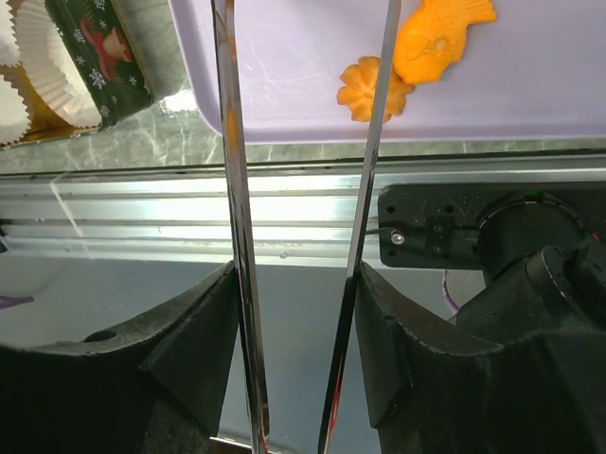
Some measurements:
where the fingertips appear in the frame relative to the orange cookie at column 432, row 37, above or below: below
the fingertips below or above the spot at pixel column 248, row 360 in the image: above
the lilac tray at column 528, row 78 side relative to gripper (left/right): right
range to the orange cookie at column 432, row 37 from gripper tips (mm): 148
